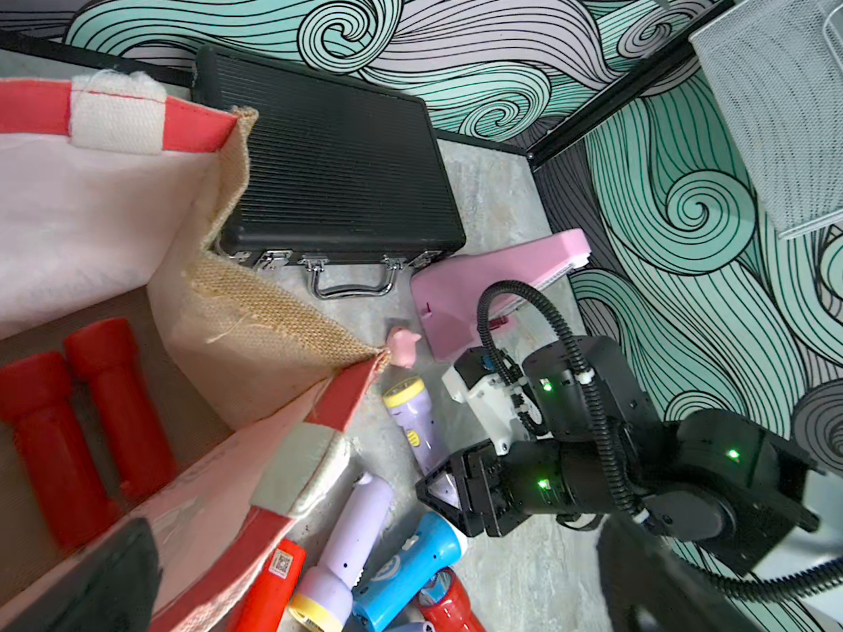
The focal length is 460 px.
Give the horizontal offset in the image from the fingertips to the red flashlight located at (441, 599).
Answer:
0.061 meters to the right
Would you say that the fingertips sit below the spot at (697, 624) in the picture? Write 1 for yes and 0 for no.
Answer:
0
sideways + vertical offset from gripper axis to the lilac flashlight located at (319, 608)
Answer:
0.046 meters to the left, 0.302 meters down
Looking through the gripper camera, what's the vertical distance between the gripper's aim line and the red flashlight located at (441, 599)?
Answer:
0.359 meters down
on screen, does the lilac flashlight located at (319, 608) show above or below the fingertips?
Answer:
below
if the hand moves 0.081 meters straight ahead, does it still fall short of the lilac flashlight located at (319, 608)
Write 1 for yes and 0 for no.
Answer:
1
